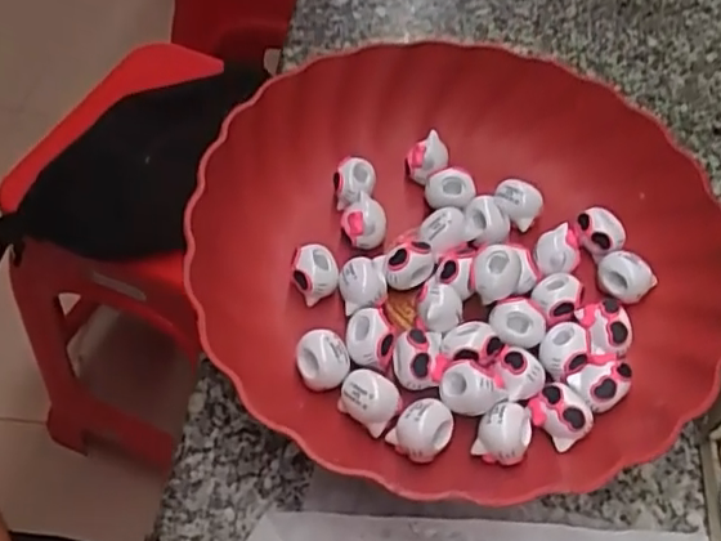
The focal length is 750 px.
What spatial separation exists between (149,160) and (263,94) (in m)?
0.320

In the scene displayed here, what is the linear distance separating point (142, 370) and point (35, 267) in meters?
0.433

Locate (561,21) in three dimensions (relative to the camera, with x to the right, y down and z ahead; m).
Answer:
(0.151, -0.186, 0.552)

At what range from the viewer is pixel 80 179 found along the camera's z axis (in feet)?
2.341

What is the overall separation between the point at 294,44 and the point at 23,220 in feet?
1.248

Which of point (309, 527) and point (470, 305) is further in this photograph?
point (470, 305)

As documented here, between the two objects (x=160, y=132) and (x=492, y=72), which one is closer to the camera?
(x=492, y=72)

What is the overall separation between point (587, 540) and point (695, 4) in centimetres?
46.1

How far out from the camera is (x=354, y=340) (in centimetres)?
33.0

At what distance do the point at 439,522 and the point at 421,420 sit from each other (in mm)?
40

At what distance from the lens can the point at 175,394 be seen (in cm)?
117.8

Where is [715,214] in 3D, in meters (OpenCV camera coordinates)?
(0.171, -0.027, 0.353)

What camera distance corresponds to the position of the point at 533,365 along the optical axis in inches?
12.56

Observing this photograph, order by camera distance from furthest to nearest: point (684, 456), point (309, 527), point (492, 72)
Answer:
point (492, 72) > point (684, 456) > point (309, 527)

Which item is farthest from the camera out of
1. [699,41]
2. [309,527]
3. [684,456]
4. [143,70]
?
[143,70]

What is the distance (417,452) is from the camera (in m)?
0.305

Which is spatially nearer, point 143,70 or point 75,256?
point 75,256

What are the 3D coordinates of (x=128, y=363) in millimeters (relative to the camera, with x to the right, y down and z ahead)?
(-359, 144, 1173)

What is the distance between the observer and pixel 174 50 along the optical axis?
925mm

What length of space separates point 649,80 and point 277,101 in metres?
0.266

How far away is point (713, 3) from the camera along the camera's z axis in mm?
583

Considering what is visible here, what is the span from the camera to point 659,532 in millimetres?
305

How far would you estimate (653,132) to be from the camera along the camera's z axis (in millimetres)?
383
